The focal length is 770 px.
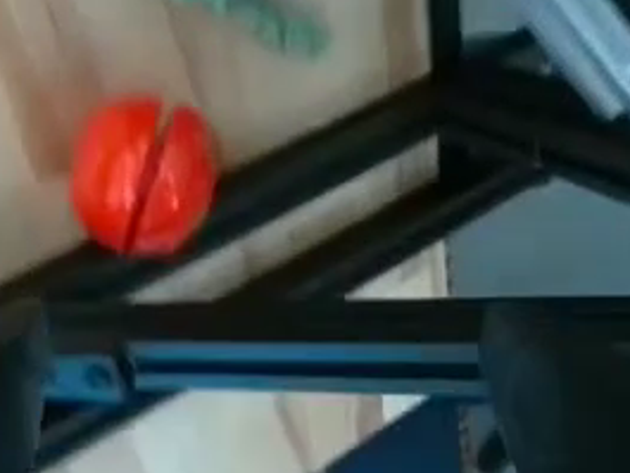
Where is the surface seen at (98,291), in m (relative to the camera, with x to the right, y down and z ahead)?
(-0.086, 0.022, 0.296)

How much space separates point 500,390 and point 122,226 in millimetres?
195

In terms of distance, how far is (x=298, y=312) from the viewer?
247 mm

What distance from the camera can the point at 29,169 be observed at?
28.0cm

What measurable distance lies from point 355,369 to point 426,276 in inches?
7.50

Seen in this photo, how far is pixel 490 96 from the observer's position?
0.358m

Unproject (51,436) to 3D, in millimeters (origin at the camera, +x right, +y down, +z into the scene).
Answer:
(-102, 77, 289)

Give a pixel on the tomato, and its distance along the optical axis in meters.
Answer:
[141, 177], 0.273 meters

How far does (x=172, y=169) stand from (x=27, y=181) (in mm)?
57

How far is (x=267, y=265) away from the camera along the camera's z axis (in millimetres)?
364

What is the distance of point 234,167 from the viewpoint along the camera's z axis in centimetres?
33.9

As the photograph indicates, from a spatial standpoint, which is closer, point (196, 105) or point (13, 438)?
point (13, 438)

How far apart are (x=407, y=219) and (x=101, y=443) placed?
18.0 centimetres

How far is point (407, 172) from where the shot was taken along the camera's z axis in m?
0.399

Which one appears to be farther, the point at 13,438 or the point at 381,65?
the point at 381,65

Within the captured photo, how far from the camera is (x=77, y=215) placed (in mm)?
285

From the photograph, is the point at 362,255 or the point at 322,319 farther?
the point at 362,255

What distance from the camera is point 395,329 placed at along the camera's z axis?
242mm
